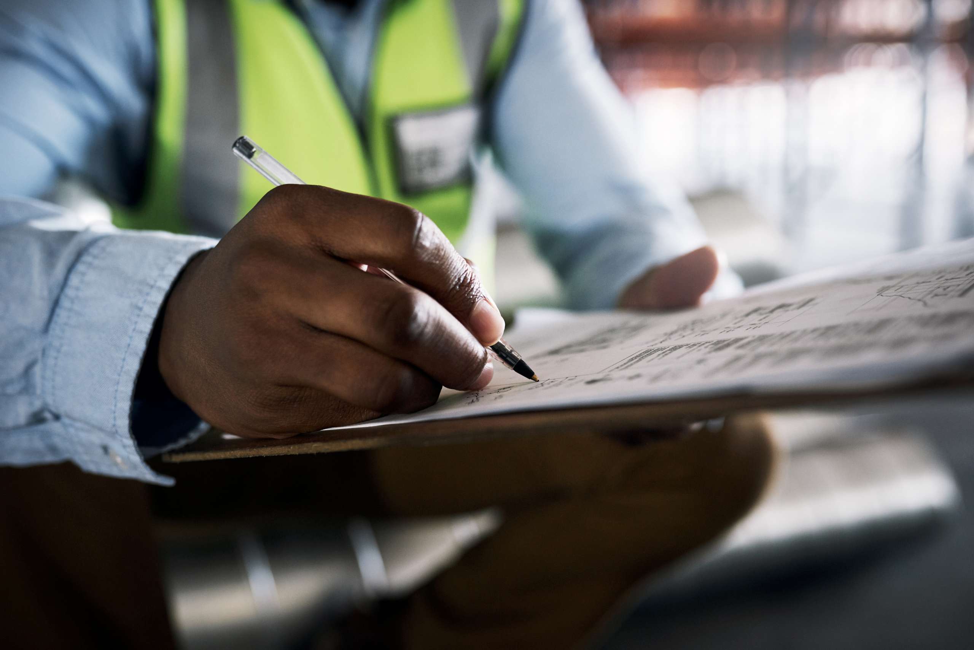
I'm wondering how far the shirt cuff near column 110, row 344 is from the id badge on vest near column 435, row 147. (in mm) 393 millimeters
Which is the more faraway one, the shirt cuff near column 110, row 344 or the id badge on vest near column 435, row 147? The id badge on vest
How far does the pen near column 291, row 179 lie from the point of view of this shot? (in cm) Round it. 31 centimeters
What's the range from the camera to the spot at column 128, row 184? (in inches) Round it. 22 inches
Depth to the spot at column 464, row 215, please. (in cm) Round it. 68 centimeters
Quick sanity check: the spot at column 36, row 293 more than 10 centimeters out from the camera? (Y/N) Y
